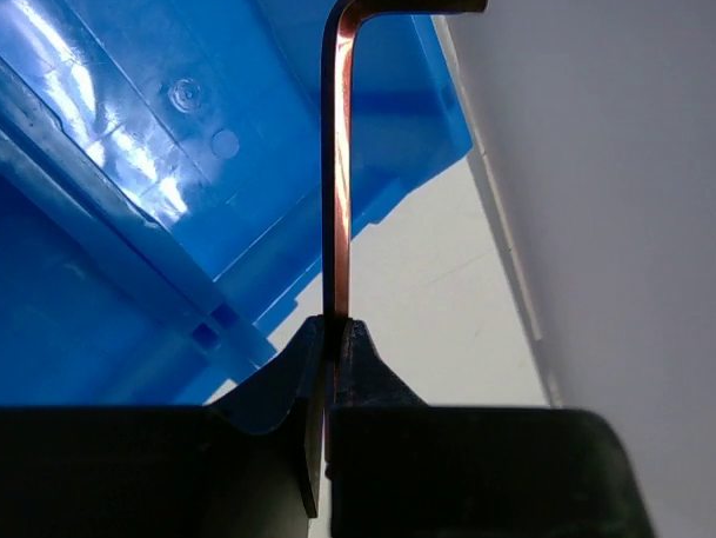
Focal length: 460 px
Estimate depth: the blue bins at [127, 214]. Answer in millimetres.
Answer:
146
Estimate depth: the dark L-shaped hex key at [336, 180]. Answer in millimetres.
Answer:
122
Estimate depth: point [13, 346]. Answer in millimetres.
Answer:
229
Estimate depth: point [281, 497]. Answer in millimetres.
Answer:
60
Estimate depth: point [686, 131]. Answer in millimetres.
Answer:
300
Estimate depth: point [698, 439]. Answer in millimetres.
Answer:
544
